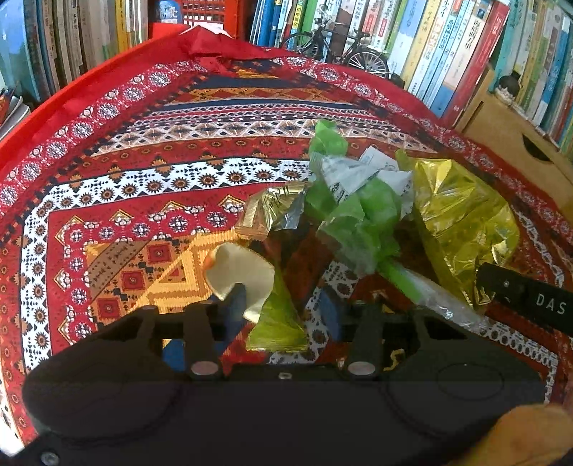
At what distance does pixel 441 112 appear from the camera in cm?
33.7

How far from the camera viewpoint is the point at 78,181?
20.4 cm

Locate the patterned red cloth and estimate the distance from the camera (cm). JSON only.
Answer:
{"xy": [150, 151], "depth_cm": 23.4}

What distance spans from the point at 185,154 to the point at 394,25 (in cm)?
35.2

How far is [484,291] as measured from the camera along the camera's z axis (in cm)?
16.2

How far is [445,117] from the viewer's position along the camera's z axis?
33.6cm

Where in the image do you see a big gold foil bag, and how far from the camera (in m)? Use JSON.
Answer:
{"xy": [461, 222], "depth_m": 0.181}

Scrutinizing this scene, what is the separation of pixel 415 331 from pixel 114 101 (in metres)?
0.36

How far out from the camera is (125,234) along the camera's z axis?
0.610 feet

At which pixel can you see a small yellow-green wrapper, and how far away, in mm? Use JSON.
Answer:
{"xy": [278, 321], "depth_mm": 143}

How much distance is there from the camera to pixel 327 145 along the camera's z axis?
18.1 centimetres

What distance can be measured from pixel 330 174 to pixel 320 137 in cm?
2.9

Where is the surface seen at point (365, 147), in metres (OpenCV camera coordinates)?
(0.086, -0.084, 0.270)

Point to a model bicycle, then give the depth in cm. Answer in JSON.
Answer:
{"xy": [340, 48], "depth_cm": 34.3}

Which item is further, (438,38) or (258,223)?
(438,38)

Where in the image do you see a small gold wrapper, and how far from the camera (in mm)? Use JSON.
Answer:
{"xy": [266, 211], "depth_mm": 180}

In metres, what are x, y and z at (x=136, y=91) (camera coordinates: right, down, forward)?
(-0.186, -0.168, 0.268)

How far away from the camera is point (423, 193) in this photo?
0.18 m

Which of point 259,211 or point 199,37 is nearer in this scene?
point 259,211

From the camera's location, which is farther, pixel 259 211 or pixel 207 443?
pixel 259 211

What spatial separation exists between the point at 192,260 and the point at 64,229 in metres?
0.13

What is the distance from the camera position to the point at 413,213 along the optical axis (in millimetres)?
177
